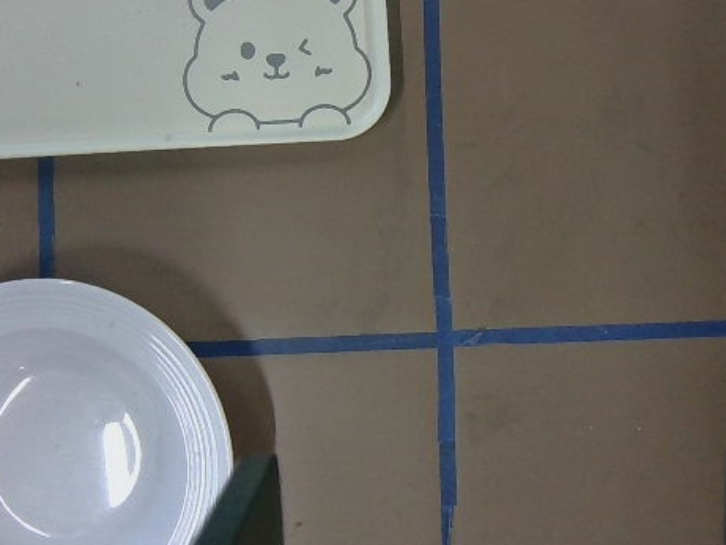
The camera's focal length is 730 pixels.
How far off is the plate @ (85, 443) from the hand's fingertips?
approx. 38.2 centimetres

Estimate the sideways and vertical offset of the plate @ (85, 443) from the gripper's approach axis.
left by 23.3 centimetres, down by 12.2 centimetres

